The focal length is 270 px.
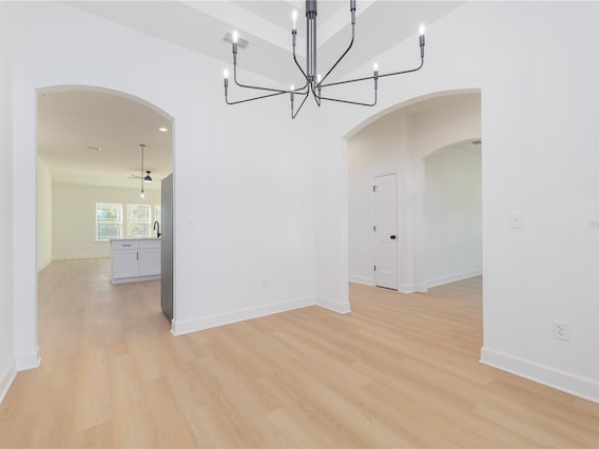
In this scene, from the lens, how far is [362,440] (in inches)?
58.0

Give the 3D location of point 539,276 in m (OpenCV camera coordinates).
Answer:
(1.78, 0.39, 2.10)

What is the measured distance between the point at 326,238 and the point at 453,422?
254 centimetres

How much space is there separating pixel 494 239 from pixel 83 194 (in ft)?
41.2

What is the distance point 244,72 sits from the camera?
3.48 m

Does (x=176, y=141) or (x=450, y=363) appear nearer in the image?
(x=450, y=363)

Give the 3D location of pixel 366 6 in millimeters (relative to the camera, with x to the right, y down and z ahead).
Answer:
(608, -1997, 2531)

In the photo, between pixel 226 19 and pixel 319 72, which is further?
pixel 319 72

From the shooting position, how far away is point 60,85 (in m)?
2.34

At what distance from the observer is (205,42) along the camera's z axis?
9.67ft

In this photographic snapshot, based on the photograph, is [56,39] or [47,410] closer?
[47,410]

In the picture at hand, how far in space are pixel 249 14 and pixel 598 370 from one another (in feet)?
13.4

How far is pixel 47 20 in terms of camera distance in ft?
7.56

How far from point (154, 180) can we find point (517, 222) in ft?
36.9

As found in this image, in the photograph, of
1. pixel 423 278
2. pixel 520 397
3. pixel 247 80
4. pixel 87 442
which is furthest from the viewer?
pixel 423 278

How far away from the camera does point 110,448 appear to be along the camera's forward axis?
1.37m

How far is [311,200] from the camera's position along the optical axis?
410 cm

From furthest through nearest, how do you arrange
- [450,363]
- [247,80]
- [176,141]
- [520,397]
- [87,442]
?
[247,80] > [176,141] > [450,363] > [520,397] > [87,442]

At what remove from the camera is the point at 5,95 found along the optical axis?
199 centimetres

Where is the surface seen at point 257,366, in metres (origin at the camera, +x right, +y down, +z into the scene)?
(-0.35, 1.17, 2.24)

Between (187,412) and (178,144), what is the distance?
2.47m

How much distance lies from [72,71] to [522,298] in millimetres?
4237

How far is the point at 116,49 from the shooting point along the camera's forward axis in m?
2.60
